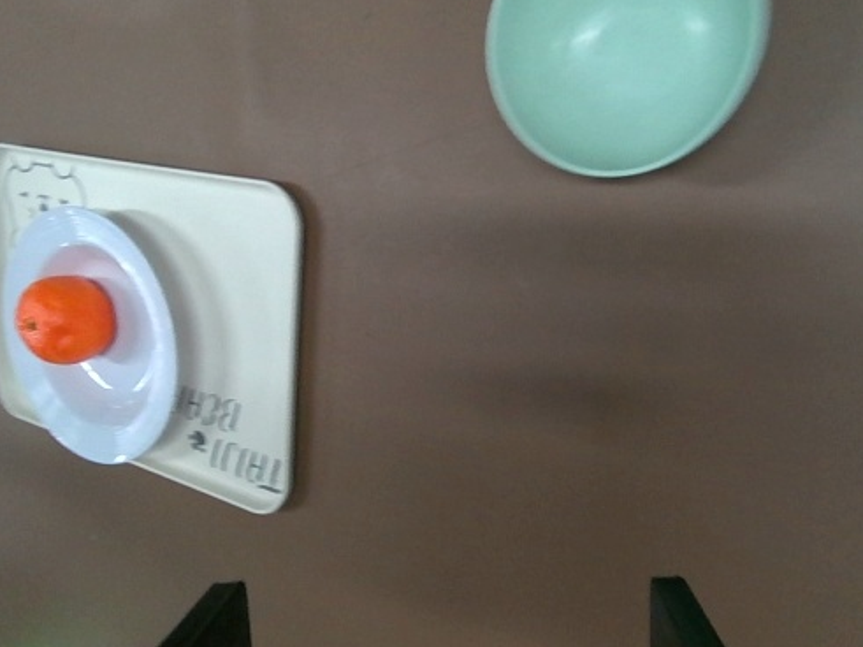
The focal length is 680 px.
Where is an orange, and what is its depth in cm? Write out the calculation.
Location: (64, 312)
Edges: (65, 276), (65, 363)
Span in the image = 363 - 276 = 87 px
True span ≈ 7.2 cm
Distance = focal length * true span / span in the image = 680 * 7.2 / 87 = 56.3 cm
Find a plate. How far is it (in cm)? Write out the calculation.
Location: (102, 407)
Edges: (48, 212), (131, 459)
Span in the image = sqrt((131 - 48)^2 + (459 - 212)^2) = 261 px
True span ≈ 23.5 cm
Distance = focal length * true span / span in the image = 680 * 23.5 / 261 = 61.2 cm
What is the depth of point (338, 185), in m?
0.475
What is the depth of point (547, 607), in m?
0.459
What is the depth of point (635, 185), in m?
0.386
